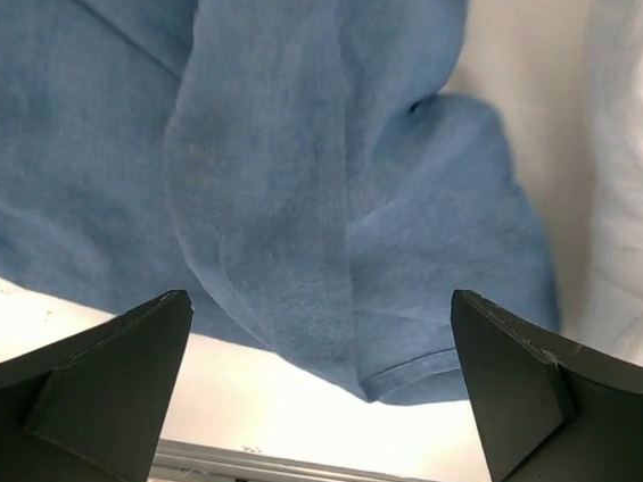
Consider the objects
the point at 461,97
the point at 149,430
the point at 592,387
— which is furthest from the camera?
the point at 461,97

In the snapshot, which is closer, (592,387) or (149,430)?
(592,387)

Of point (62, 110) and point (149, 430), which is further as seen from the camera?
point (62, 110)

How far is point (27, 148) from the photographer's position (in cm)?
24.7

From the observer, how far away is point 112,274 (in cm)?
26.9

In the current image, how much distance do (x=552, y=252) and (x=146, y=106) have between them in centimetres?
26.1

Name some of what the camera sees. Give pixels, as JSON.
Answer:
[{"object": "pillowcase", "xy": [287, 176]}]

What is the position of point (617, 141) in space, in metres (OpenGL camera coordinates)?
(0.174, 0.059, -0.256)

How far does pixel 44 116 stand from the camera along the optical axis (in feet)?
0.80

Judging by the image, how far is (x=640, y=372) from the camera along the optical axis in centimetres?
7.6

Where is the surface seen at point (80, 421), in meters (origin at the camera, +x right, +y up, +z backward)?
(-0.048, -0.036, -0.089)

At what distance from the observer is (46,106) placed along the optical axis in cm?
24.4

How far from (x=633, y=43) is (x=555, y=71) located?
4.3 centimetres

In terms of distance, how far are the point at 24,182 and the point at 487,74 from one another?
266mm

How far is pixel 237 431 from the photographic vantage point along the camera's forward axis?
30.7 cm

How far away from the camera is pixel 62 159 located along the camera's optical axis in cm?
25.2

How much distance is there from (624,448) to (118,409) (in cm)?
10.1

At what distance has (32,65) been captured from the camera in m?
0.24
